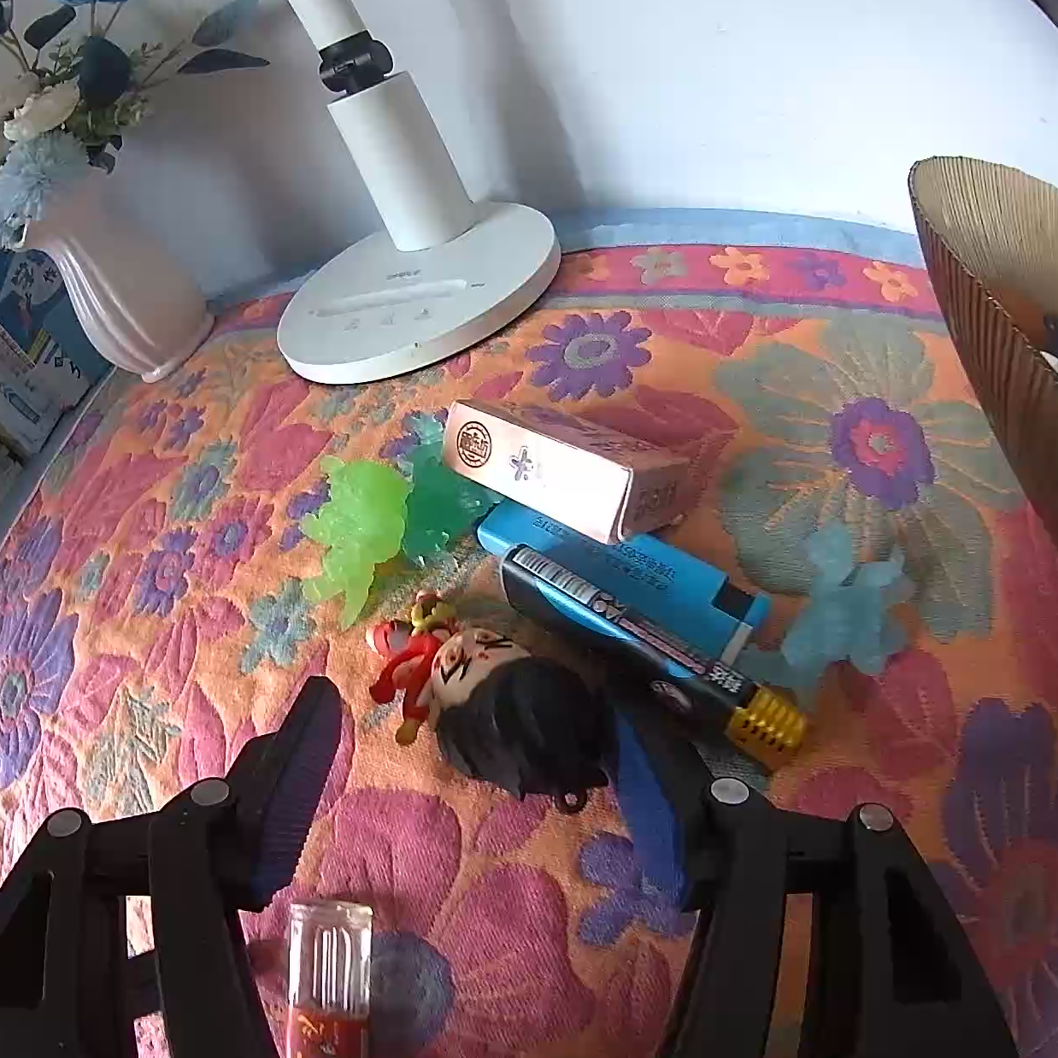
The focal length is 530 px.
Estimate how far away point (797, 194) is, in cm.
21.0
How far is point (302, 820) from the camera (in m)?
0.088
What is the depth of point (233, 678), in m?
0.161
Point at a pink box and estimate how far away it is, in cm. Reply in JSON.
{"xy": [590, 477], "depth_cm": 11.3}
